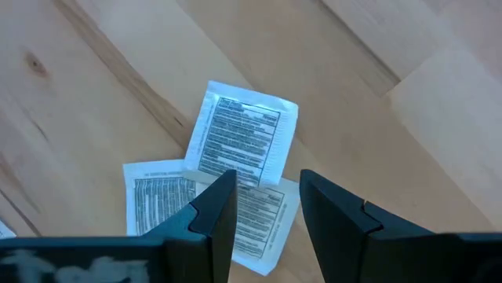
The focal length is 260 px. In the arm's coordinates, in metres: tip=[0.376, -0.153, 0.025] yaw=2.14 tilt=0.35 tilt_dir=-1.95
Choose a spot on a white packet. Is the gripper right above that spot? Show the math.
White packet: pixel (243, 134)
Spot straight below the gripper: (279, 174)
Error right in the image ≈ -0.020 m
Error up in the image ≈ 0.020 m
Image right, in the arm's axes = (cos(yaw), sin(yaw)) = (cos(2.14), sin(2.14)) = (-0.539, 0.842)
Image up, in the arm's axes = (-sin(yaw), cos(yaw)) = (-0.842, -0.539)
Move = error right * image right + error up * image up = -0.020 * (-0.539, 0.842) + 0.020 * (-0.842, -0.539) = (-0.006, -0.028) m
New position = tip + move = (0.376, -0.153) + (-0.006, -0.028) = (0.370, -0.181) m
Length of the move = sqrt((-0.006)^2 + (-0.028)^2) = 0.029 m
Lined up (within 0.02 m)? 0.029 >= 0.02, so no
